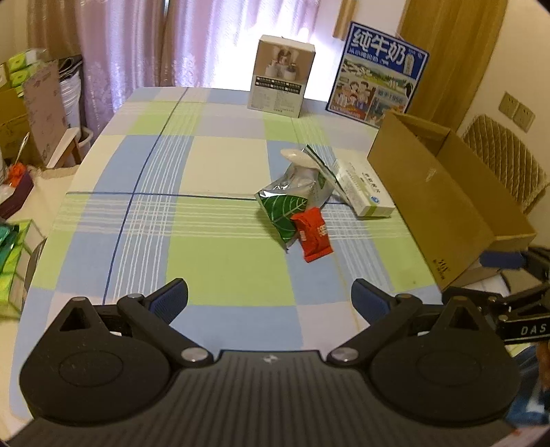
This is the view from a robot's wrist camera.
What's the camera depth reading for the open cardboard box at (433,193)? (in millimeters) Tell me briefly.
The depth is 326 mm.
What's the camera depth reading for the red snack packet at (315,237)? (in millimeters) Tell me briefly.
The depth is 310 mm.
What's the camera depth reading for the green leaf at (287,206)? (in millimeters) Tell me briefly.
The depth is 320 mm.
What's the camera depth reading for the checked tablecloth at (213,248)? (in millimeters) Tell me briefly.
The depth is 301 mm.
What's the camera depth reading for the surface at (473,94)? (in millimeters) Tell me briefly.
The depth is 707 mm.
What's the camera depth reading for the blue milk carton box at (376,74)? (in millimeters) Tell me briefly.
The depth is 541 mm.
Between the white-green carton at (364,193) and the tall white box at (280,77), how far is it? (in millimeters) Tell me briefly.
Roughly 324 mm in a straight line.
From this vantage point, how far off is the white plastic spoon at (298,157)? (in millimeters) Tell me briefly.
It's 364 mm away.
